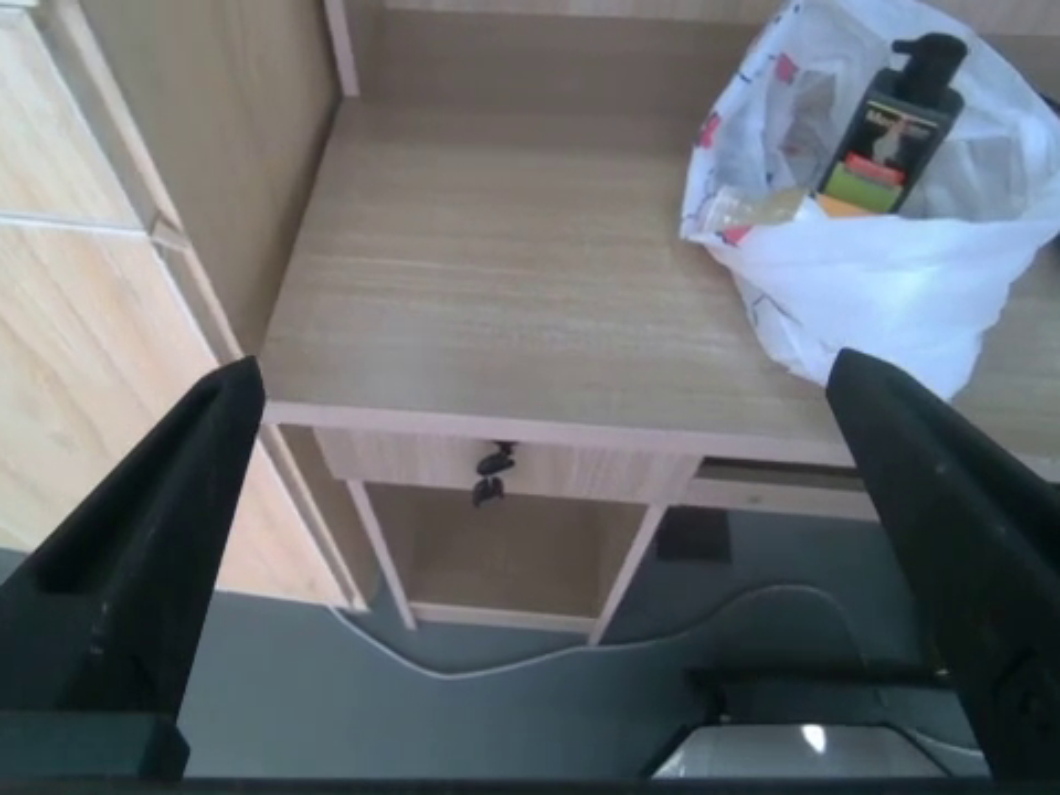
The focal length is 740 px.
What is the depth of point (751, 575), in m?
1.119
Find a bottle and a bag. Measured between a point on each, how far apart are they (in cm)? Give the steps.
Bottle: pixel (908, 109), depth ≈ 48.1 cm
Bag: pixel (884, 285), depth ≈ 41.5 cm
Difference in the image plane ≈ 14.0 cm
Depth difference = 48.1 - 41.5 = 6.6 cm
Distance = sqrt(difference in the image plane^2 + depth difference^2) = sqrt(14.0^2 + 6.6^2) = 15.5 cm
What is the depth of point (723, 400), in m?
0.472
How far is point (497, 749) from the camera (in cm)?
100.1
